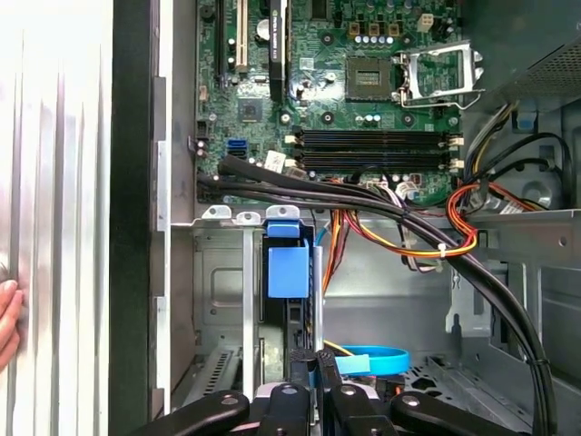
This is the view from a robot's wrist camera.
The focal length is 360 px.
I'd like to know the distance between the disk seen at (289, 272) and the metal cage seen at (219, 299). No need to be exact. Write numbers in words.
Seventeen centimetres
the depth at the metal cage seen at (219, 299)? No need to be exact. Write numbers in words.
Thirty-four centimetres
whether pixel (292, 418) is farther from the viewer than pixel (152, 90)
(yes/no)
No
